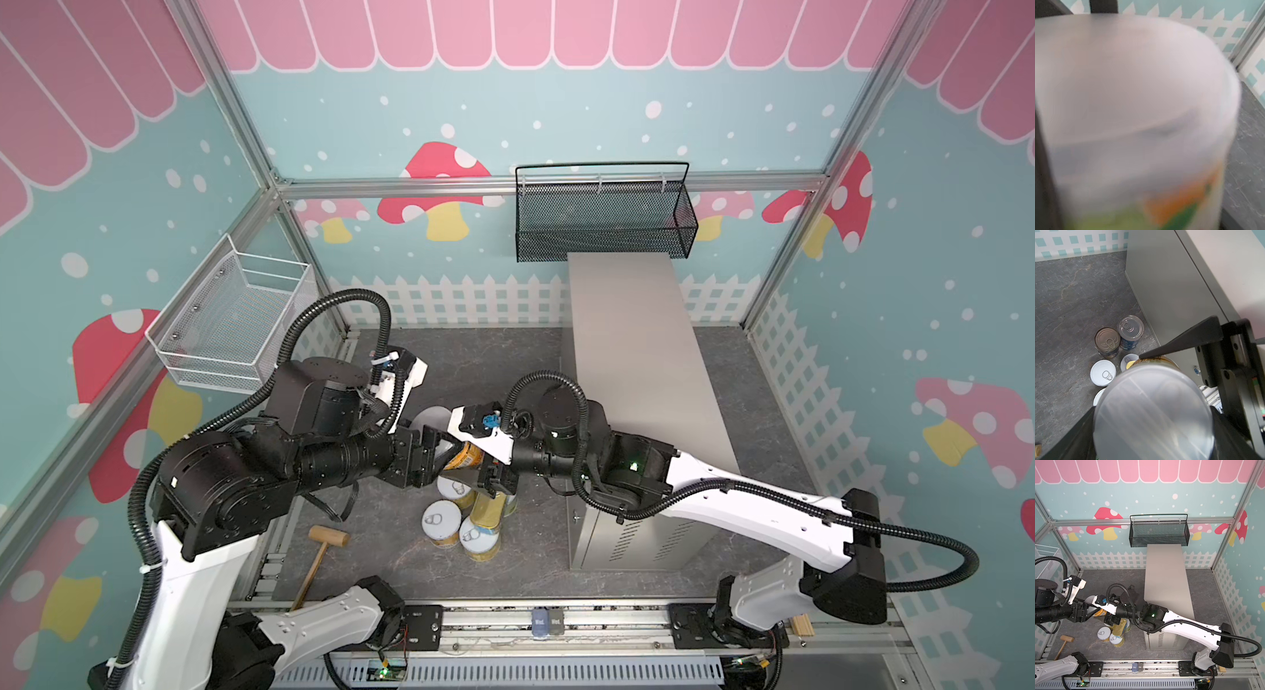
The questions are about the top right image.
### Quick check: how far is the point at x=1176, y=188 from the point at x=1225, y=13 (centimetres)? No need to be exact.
74

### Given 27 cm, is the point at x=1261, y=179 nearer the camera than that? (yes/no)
No

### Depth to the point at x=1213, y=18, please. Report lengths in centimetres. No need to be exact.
73

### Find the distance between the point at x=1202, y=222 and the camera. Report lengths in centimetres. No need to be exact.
6

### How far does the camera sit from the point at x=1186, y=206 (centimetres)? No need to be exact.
6

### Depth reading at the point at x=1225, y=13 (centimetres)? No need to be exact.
73

